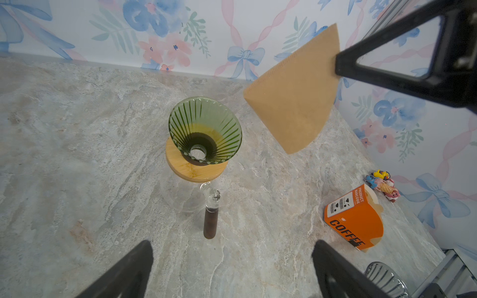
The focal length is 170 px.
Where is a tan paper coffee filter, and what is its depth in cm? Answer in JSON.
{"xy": [290, 96], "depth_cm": 16.9}
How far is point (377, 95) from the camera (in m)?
0.697
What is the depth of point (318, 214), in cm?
43.4
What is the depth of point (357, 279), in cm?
6.4
